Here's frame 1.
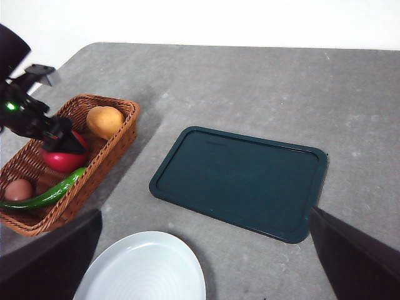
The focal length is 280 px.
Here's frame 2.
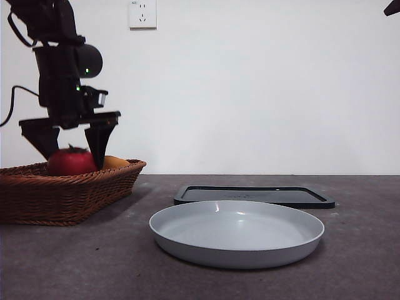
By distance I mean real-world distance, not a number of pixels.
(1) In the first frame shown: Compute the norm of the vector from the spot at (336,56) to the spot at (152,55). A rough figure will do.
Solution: approx. 474 millimetres
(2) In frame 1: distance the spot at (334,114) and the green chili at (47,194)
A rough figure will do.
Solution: approx. 524 millimetres
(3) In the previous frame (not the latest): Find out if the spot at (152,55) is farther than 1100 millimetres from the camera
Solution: no
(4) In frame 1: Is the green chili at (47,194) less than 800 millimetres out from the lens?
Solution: yes
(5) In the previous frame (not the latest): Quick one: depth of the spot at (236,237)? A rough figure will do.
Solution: approx. 404 millimetres
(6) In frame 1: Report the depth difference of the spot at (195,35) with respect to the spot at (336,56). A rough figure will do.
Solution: approx. 158 millimetres
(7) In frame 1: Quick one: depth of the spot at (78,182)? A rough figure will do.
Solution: approx. 462 millimetres
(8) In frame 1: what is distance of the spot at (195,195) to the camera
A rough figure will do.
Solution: approx. 460 millimetres
